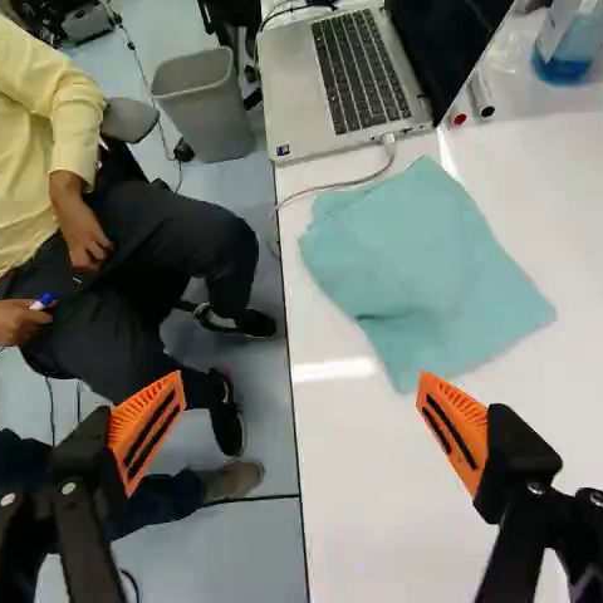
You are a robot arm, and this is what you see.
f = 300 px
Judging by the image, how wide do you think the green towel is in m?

0.176

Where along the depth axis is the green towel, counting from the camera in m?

0.305

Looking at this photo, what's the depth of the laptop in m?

0.451

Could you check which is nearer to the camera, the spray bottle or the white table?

white table

